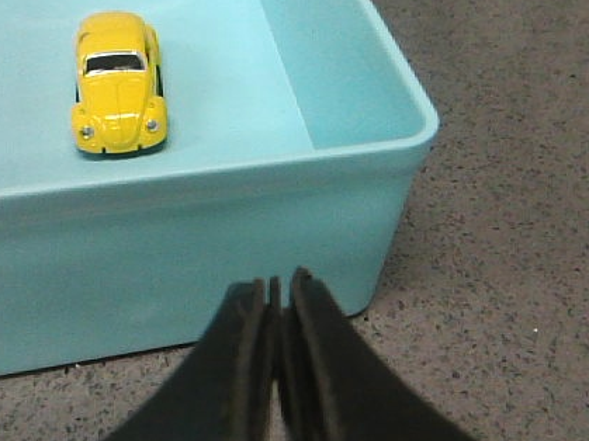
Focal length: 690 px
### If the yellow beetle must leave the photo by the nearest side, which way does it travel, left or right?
left

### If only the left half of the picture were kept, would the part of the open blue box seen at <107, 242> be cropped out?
no

